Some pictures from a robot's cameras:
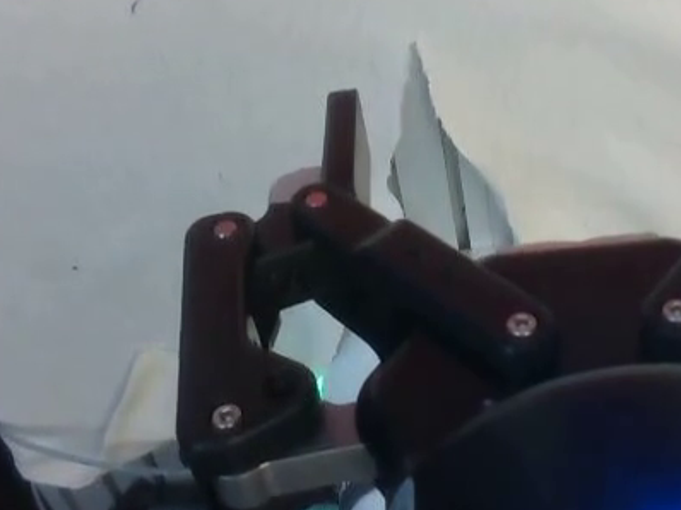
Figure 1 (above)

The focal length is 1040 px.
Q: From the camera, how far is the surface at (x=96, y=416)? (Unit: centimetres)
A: 83
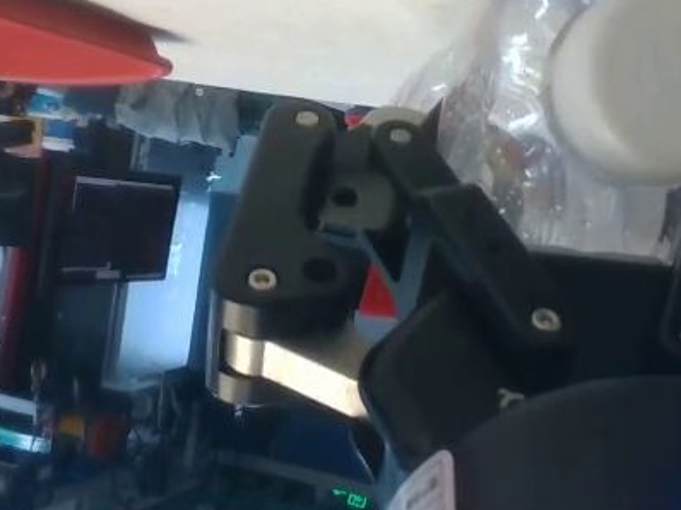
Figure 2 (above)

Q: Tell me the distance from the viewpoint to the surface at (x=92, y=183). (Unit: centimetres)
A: 304
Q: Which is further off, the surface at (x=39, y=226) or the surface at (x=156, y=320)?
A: surface at (x=156, y=320)
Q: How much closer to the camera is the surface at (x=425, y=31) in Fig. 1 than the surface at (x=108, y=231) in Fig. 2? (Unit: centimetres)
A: 254
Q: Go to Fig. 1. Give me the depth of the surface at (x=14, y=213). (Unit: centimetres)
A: 69
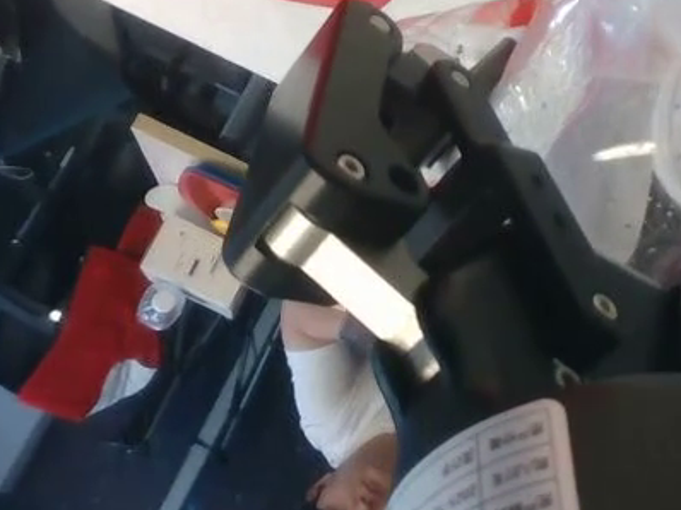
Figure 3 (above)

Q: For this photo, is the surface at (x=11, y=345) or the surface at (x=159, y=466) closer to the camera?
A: surface at (x=11, y=345)
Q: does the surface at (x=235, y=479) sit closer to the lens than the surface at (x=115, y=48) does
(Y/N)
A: N
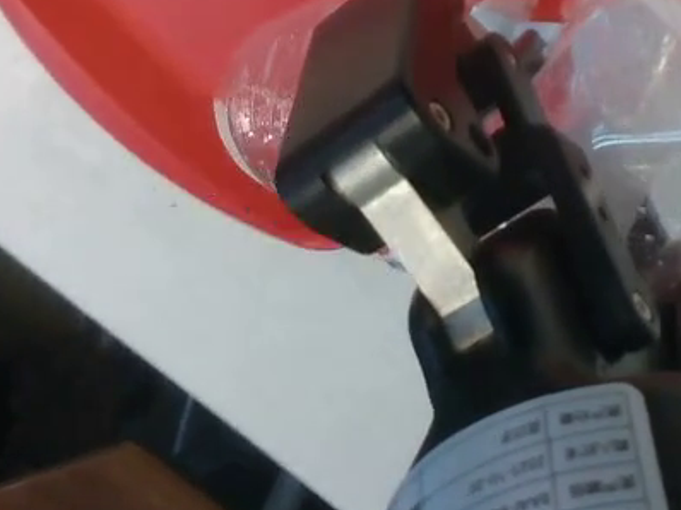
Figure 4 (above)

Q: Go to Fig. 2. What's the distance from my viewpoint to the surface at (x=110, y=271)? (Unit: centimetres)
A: 318
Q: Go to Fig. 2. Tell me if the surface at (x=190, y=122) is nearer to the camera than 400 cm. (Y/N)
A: Y
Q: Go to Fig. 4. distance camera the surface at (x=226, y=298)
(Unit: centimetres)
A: 66
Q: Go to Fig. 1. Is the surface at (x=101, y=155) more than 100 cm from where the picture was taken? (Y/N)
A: N
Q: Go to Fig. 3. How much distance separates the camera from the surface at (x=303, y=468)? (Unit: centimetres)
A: 471
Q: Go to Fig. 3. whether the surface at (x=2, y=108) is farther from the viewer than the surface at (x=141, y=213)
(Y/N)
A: N
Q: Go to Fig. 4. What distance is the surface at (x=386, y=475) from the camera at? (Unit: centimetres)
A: 76
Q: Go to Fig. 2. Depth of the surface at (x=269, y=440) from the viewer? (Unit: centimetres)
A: 491
